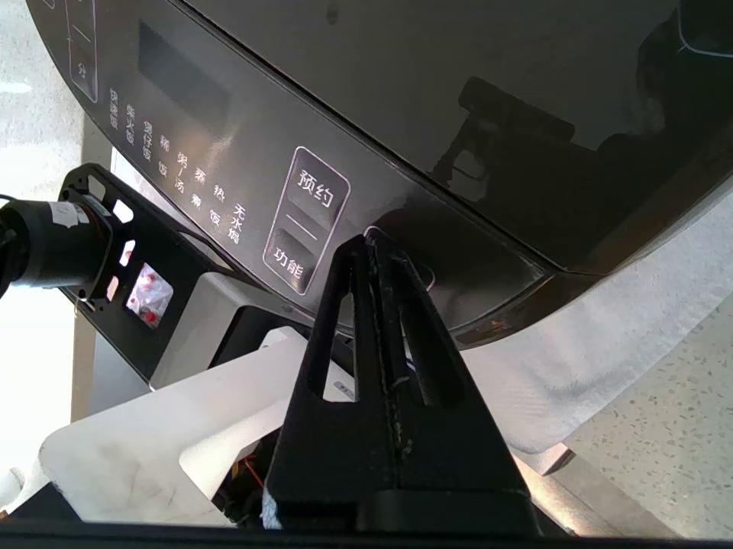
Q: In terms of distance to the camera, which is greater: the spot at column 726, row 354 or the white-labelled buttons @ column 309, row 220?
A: the spot at column 726, row 354
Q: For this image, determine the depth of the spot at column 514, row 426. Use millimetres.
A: 362 mm
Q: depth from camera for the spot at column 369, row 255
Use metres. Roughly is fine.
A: 0.13 m
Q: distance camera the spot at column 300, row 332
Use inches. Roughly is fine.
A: 16 in
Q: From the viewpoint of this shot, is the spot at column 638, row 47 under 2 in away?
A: no
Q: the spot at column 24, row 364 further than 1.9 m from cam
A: no
